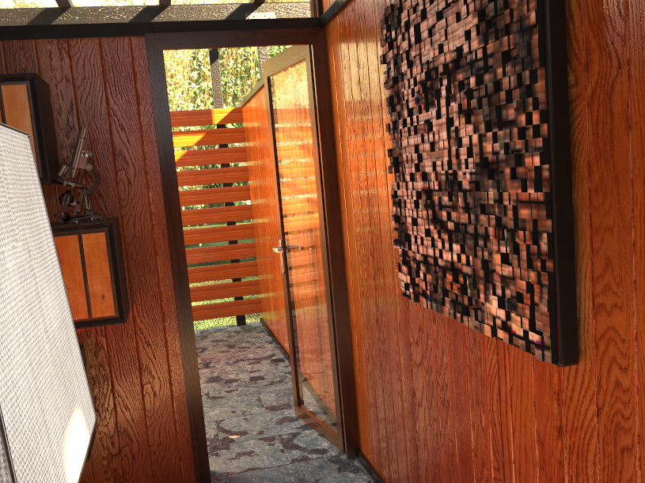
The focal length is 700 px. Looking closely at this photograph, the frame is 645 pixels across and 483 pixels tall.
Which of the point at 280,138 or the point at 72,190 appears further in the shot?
the point at 280,138

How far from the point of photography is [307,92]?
3.19 meters

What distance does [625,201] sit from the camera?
116 centimetres

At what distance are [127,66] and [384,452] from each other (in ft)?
6.14

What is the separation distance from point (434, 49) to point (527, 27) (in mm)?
443

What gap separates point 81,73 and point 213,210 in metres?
3.39

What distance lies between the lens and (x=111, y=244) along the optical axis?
8.64ft

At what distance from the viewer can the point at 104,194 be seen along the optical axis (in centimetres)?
289

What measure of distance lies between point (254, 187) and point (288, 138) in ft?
8.20

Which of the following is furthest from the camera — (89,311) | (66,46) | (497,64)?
(66,46)

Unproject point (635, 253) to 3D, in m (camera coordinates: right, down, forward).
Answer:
(0.52, 0.02, 1.15)

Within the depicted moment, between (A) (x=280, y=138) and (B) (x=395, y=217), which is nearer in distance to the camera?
(B) (x=395, y=217)

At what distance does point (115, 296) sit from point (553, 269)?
1815 mm

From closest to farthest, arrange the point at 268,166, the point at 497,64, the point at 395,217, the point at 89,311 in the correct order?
the point at 497,64, the point at 395,217, the point at 89,311, the point at 268,166

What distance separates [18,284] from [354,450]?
2908 mm

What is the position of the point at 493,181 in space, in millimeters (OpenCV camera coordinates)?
(359, -126, 1469)

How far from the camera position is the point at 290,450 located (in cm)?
337

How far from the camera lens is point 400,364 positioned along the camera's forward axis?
8.10 feet

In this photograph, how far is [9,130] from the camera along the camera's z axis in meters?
0.55

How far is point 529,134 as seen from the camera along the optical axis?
131cm

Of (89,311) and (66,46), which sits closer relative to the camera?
(89,311)

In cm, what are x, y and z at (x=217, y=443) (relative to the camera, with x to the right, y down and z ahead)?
(-53, 102, 355)

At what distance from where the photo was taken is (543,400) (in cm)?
150
